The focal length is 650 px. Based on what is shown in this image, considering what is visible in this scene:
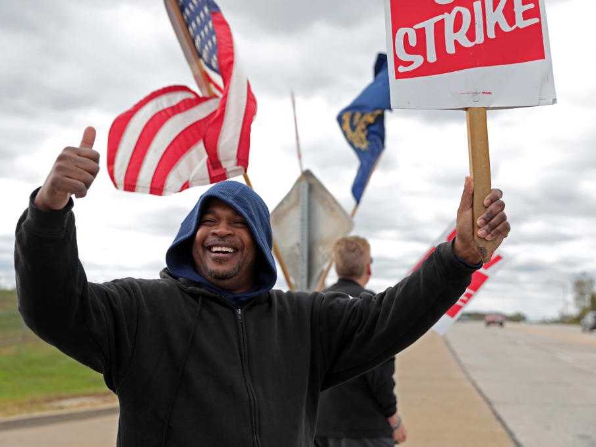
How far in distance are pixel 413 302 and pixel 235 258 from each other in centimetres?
72

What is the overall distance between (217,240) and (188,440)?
0.79 metres

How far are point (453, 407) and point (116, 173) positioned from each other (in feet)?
24.5

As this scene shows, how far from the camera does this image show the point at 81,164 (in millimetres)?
1933

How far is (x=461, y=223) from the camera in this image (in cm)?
230

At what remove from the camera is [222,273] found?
2.57m

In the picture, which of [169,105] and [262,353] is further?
[169,105]

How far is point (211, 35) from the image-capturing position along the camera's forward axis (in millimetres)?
5618

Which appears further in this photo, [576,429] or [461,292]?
[576,429]

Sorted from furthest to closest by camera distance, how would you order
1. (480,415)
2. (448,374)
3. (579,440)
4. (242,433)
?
(448,374), (480,415), (579,440), (242,433)

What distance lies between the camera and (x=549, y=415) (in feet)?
32.5

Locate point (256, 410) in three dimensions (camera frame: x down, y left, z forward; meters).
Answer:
(0.65, 0.14, 2.27)

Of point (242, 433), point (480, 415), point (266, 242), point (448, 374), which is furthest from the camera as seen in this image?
point (448, 374)

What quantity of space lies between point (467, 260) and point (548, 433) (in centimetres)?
738

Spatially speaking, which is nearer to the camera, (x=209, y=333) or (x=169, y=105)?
(x=209, y=333)

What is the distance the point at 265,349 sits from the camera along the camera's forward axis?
2414 millimetres

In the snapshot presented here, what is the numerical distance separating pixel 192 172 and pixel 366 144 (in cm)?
206

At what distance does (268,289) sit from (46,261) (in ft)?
3.09

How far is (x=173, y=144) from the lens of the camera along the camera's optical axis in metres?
5.55

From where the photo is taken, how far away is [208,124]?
204 inches

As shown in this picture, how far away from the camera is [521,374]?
15.8 m

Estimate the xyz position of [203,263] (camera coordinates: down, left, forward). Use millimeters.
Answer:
(160, 378, 2618)

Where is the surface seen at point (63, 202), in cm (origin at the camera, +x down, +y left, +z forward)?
(-6, 68, 191)
